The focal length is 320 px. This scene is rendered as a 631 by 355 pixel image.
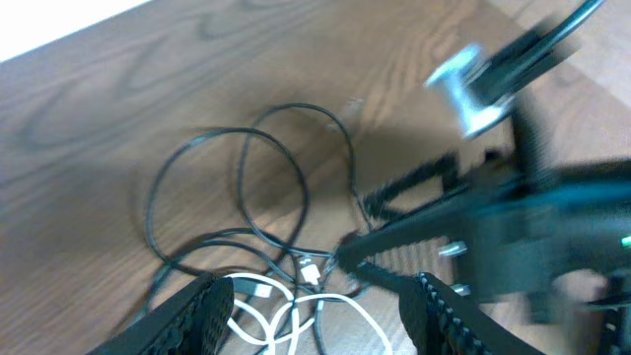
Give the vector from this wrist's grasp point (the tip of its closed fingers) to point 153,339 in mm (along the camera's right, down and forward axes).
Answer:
(-32, -2, -32)

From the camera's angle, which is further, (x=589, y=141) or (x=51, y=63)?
(x=589, y=141)

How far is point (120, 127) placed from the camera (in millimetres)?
348

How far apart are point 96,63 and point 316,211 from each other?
0.312 metres

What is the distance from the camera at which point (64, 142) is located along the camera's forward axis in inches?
12.81

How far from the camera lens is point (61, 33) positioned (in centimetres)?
37.5

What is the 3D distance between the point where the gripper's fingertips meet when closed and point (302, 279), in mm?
248

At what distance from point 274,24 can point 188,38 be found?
0.129m

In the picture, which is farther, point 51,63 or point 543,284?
point 51,63

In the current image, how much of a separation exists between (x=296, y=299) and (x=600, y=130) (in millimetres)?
651

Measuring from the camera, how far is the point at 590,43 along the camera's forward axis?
2.056 ft

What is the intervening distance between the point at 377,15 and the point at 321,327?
0.506 meters

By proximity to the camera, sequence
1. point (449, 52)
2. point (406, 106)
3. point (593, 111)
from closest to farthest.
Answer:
1. point (406, 106)
2. point (449, 52)
3. point (593, 111)

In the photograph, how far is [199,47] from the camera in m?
0.424

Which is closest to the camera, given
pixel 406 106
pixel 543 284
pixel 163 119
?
pixel 543 284

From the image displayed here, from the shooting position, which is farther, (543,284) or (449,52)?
(449,52)

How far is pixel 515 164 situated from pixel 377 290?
0.776 feet

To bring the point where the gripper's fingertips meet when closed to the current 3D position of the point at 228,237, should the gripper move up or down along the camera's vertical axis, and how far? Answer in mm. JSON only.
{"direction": "down", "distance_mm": 28}

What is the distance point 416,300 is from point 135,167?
32.7cm

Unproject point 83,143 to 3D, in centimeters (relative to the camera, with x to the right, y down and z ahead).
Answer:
(-24.4, -3.6, 33.0)

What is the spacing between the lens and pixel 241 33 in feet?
1.492

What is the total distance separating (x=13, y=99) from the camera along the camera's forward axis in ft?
1.083

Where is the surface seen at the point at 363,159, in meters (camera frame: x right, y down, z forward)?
(0.059, -0.024, 0.418)

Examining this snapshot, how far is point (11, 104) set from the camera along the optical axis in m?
0.328

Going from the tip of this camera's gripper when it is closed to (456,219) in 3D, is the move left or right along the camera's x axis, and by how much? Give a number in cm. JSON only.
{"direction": "right", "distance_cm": 6.2}

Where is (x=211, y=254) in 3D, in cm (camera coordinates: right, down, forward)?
(-10.6, 7.7, 31.8)

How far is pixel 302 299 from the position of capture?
12.74 inches
